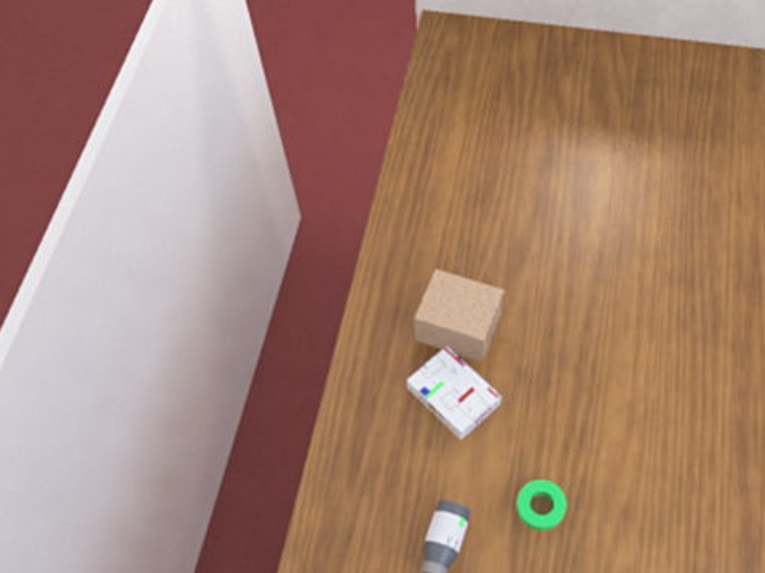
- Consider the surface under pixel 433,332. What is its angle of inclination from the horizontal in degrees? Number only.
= 89
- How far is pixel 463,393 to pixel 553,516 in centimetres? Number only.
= 19.9
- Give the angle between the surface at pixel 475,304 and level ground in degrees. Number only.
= 0
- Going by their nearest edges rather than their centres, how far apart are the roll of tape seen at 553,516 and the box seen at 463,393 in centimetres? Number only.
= 10.7
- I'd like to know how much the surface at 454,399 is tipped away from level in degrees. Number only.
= 0
